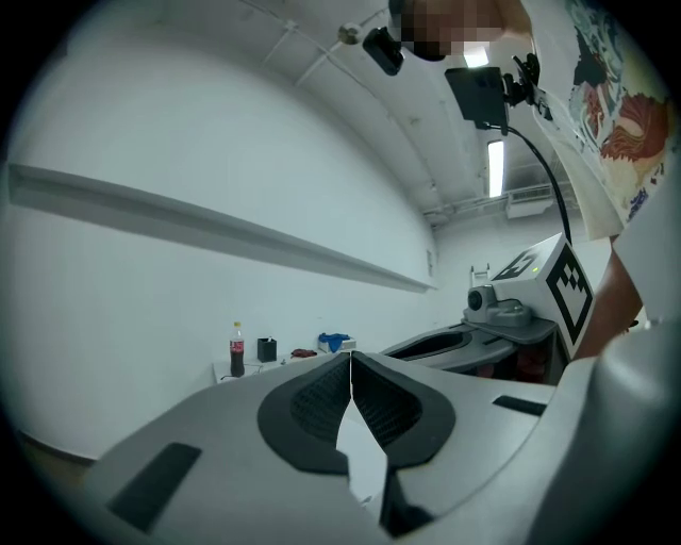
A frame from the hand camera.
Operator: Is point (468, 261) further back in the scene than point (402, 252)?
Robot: Yes
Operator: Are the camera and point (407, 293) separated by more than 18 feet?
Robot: No
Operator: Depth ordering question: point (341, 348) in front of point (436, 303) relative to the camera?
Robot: Yes
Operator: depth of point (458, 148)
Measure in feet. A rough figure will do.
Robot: The distance from the camera to point (458, 148) is 5 feet.
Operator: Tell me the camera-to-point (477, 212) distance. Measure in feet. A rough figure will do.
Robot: Relative to the camera, point (477, 212) sits at a depth of 9 feet.
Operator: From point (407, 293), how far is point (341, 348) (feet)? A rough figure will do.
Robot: The direct distance between point (407, 293) and point (341, 348) works out to 5 feet.
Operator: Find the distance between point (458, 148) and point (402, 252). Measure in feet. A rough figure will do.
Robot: The direct distance between point (458, 148) and point (402, 252) works out to 6 feet.
